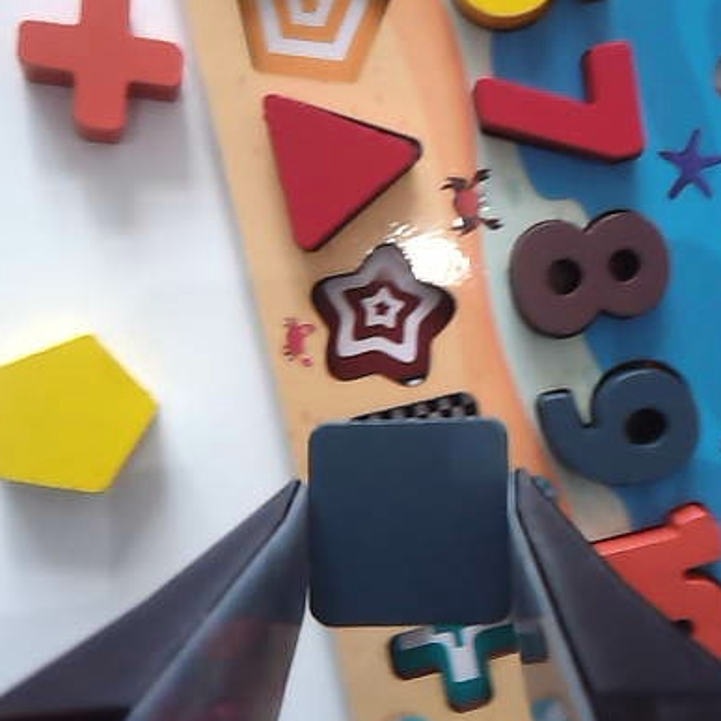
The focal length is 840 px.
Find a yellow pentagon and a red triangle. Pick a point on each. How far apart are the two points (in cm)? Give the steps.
Yellow pentagon: pixel (68, 414), depth ≈ 18.2 cm
Red triangle: pixel (338, 163), depth ≈ 19.4 cm
Difference in the image plane ≈ 8.0 cm
Depth difference = 19.4 - 18.2 = 1.2 cm
Total distance = √(difference in the image plane² + depth difference²) = √(8.0² + 1.2²) = 8.1 cm
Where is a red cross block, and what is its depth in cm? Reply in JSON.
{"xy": [94, 56], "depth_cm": 18.4}
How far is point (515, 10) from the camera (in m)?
0.193
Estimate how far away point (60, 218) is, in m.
0.192
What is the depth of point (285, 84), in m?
0.198
